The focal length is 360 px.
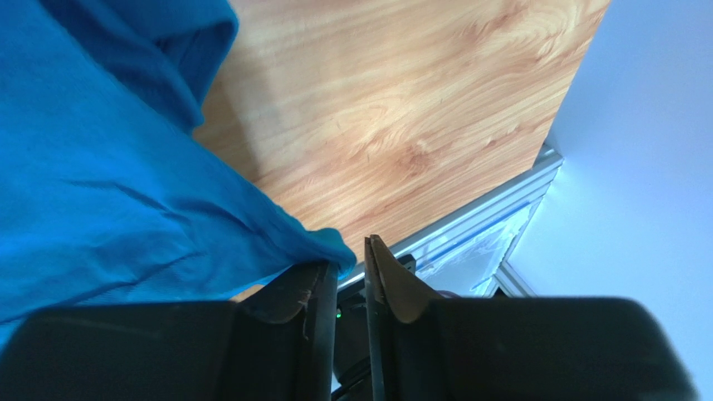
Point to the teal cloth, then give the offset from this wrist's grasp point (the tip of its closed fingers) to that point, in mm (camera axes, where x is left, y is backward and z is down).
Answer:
(331, 243), offset (7, 17, -1)

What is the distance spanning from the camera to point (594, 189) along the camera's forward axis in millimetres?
415

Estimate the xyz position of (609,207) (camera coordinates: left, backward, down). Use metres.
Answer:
(-0.295, -0.408, 0.009)

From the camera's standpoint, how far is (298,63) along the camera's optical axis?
0.540 feet

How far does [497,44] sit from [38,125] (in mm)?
234

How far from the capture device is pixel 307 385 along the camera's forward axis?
0.211ft

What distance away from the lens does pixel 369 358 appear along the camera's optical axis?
0.34 meters

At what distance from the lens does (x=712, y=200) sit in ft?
1.03

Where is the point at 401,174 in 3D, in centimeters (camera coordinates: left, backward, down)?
(-3.7, -27.2, -1.9)

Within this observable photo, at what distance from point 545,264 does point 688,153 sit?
286mm

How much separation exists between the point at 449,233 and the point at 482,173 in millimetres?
92

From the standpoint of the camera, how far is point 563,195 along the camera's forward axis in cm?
45.8

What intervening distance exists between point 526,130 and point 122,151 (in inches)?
12.24

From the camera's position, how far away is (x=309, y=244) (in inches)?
4.82

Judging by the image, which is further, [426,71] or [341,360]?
[341,360]

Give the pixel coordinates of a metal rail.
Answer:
(468, 226)

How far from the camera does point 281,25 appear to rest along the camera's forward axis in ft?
0.48

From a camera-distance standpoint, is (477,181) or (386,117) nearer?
(386,117)

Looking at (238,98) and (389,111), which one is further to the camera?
(389,111)
